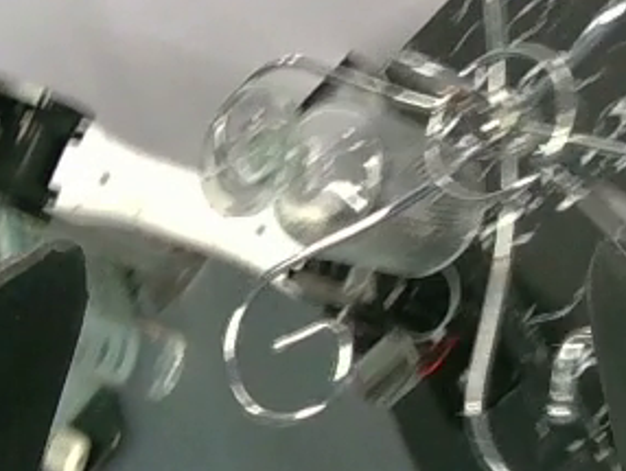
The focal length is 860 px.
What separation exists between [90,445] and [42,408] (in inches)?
34.08

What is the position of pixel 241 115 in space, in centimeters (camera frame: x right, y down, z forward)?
(-2.8, -4.9, 34.8)

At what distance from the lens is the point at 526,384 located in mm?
613

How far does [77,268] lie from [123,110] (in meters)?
0.726

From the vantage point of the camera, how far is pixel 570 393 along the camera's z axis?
58.3 centimetres

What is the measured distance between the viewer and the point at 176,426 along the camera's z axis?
34.85 inches

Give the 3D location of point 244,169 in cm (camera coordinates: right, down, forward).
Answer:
(-2.7, -2.6, 34.3)

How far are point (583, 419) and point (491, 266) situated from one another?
0.142 m

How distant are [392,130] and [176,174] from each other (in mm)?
302

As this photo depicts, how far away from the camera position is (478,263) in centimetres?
67.6

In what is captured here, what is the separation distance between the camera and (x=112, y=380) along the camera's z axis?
93.2cm

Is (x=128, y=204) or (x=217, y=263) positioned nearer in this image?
(x=128, y=204)

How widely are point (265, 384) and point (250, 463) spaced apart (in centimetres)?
7.0

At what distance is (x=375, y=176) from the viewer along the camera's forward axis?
1.128ft

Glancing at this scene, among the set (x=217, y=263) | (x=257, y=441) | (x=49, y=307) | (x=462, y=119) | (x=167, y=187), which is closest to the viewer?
(x=49, y=307)

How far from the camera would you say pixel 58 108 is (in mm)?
629

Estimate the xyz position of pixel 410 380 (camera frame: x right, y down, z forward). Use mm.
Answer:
(78, 112, 686)

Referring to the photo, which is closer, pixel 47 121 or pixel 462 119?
pixel 462 119

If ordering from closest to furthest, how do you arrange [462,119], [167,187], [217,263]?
[462,119] < [167,187] < [217,263]

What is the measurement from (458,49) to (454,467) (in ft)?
1.214

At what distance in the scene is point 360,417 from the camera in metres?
0.714

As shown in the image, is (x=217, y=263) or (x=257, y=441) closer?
(x=257, y=441)

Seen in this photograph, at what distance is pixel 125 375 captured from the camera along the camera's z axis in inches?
35.41
